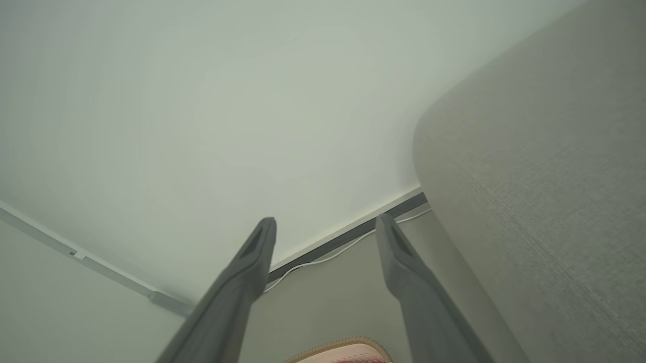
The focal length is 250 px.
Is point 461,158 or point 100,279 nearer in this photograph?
point 461,158

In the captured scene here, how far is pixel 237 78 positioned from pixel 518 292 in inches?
22.24

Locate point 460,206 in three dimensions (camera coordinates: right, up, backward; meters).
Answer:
(0.170, -0.007, -0.306)

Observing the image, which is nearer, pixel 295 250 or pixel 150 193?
pixel 150 193

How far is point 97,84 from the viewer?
48.9 centimetres

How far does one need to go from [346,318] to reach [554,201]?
547mm

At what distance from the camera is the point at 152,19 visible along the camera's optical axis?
17.12 inches

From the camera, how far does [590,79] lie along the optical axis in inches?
9.02

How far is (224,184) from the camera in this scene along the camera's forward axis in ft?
2.15

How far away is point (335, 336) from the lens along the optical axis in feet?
2.03

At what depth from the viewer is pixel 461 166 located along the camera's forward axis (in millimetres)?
305

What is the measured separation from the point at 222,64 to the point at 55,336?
2.561 feet

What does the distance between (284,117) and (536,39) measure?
456 millimetres

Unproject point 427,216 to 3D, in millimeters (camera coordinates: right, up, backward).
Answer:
(295, -43, -701)

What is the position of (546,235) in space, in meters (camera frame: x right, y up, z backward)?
(0.181, -0.027, -0.195)

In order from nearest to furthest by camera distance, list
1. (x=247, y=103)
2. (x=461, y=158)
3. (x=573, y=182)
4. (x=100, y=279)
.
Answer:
(x=573, y=182) < (x=461, y=158) < (x=247, y=103) < (x=100, y=279)

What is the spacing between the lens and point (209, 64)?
19.20 inches

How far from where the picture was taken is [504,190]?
9.45 inches

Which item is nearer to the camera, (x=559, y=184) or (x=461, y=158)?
(x=559, y=184)

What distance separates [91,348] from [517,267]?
96.4 centimetres

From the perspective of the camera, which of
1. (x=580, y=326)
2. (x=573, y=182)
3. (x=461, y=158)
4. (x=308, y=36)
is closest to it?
(x=580, y=326)

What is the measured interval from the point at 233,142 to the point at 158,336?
2.328 ft

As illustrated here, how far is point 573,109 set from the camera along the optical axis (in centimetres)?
22.3
